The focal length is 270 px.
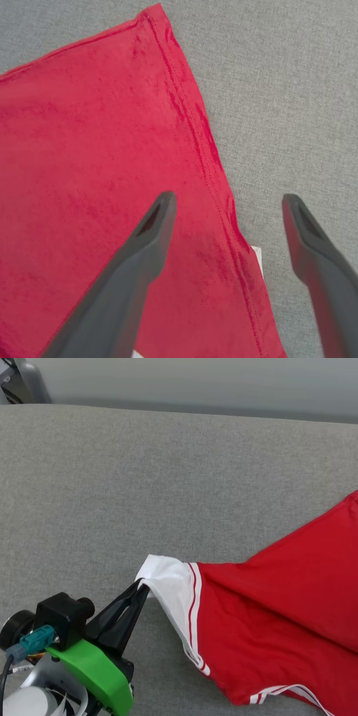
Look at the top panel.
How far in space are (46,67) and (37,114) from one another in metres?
0.041

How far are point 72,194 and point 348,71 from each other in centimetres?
25.3

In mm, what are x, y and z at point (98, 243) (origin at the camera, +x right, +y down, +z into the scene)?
(-59, 48, 209)

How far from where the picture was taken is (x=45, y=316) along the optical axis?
0.209 metres

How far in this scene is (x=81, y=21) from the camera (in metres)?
0.245

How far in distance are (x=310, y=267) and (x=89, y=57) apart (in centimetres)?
23.2

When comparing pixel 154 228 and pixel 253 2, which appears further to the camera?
pixel 253 2

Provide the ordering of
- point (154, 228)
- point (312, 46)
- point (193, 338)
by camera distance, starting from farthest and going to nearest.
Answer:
point (312, 46)
point (193, 338)
point (154, 228)

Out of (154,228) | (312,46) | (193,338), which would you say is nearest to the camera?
(154,228)

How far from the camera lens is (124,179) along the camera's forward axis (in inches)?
8.45

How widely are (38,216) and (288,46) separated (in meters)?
0.249

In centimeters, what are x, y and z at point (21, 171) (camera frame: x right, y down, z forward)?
(-12.1, -0.6, 22.6)

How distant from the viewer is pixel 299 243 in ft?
0.257

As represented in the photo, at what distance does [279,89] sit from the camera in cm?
21.6

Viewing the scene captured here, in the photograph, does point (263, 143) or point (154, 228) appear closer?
point (154, 228)

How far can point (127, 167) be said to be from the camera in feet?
0.709

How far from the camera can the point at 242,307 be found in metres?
0.189

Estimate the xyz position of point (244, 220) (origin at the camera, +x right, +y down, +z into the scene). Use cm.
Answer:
(5.1, 3.2, 20.2)

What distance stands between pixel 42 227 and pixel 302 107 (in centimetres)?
22.6

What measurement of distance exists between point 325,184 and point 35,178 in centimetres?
22.8

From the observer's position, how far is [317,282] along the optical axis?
69 millimetres

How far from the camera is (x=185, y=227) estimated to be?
7.98 inches
